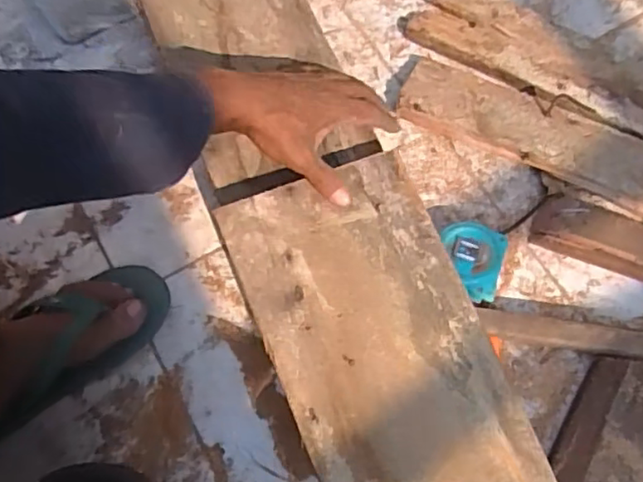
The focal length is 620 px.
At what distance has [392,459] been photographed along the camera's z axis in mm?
455

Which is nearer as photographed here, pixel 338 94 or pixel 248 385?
pixel 338 94

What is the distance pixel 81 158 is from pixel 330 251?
0.685 ft

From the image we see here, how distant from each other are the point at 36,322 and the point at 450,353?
388 mm

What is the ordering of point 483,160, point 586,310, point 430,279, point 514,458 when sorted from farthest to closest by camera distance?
point 483,160 > point 586,310 > point 430,279 > point 514,458

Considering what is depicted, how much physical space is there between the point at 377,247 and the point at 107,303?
11.33 inches

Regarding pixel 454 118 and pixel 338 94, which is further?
pixel 454 118

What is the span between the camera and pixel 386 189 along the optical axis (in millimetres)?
551

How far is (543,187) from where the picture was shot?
27.16 inches

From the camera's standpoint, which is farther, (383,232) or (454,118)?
(454,118)

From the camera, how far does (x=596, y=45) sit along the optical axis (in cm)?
74.9

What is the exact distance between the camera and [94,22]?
800mm

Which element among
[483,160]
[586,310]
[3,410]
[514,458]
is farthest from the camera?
[483,160]

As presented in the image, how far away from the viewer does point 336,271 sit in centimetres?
51.4

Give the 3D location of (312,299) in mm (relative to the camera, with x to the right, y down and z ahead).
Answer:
(-7, 48, 502)

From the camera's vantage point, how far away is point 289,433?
1.971 feet

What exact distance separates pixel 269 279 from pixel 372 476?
17.4 cm

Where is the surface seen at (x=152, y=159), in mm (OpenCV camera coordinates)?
(-122, -58, 453)

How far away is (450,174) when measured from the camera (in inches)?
28.08

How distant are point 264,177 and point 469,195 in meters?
0.252

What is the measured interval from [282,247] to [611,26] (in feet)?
1.794

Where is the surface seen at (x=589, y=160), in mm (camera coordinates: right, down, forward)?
(288, -86, 666)

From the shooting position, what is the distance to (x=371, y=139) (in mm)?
605
